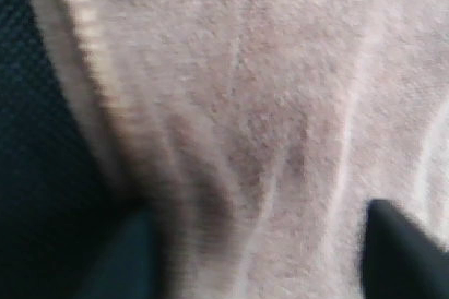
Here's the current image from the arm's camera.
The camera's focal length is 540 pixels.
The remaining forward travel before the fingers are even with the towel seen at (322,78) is 39 mm.
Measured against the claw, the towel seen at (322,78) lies right.
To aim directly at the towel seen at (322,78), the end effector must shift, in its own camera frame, up.
